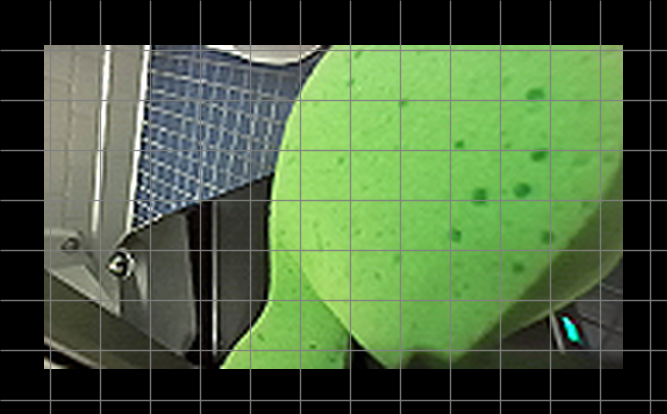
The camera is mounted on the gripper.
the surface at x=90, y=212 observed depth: 93.0 cm
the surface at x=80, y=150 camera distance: 85.5 cm
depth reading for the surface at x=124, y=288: 53.7 cm
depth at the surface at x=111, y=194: 95.8 cm
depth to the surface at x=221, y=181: 78.2 cm
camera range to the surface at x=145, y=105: 93.4 cm
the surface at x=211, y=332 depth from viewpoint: 45.1 cm
